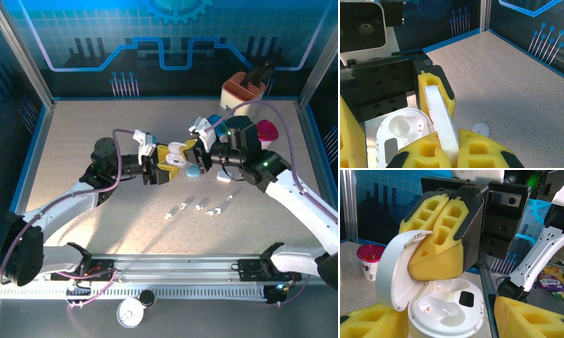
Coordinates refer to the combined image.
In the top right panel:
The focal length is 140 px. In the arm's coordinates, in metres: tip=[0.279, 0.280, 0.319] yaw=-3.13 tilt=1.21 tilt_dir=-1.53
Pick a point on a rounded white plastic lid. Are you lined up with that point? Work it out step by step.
Rounded white plastic lid: at (481, 129)
Where the gripper would land if lowered vertically: (454, 136)
Offset right in the picture ≈ 0.057 m
Offset up in the picture ≈ 0.136 m
Picture right, in the arm's axes = (cos(yaw), sin(yaw)) = (cos(-3.13), sin(-3.13)) = (-1.000, -0.012)
Picture up, in the arm's axes = (-sin(yaw), cos(yaw)) = (0.012, -1.000)
Move = offset right × picture right + offset up × picture up = 0.057 × (-1.000, -0.012) + 0.136 × (0.012, -1.000) = (-0.055, -0.137) m
Target = tip + move = (0.279, 0.280) + (-0.055, -0.137) = (0.224, 0.143) m
Distance to move = √((-0.055)² + (-0.137)²) = 0.148 m
Lined up (within 0.02 m)? 0.148 ≥ 0.02, so no
